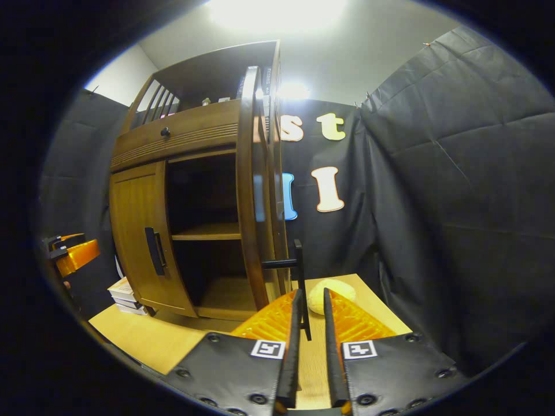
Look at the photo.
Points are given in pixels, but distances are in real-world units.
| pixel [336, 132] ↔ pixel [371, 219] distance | 0.665 m |
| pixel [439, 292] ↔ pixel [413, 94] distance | 0.970 m |
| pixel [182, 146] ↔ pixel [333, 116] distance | 1.074 m |
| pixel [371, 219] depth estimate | 0.937 m |
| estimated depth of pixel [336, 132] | 1.077 m |
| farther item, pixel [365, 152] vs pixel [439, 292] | pixel [365, 152] |
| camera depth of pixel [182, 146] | 0.402 m |
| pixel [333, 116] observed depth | 1.104 m |
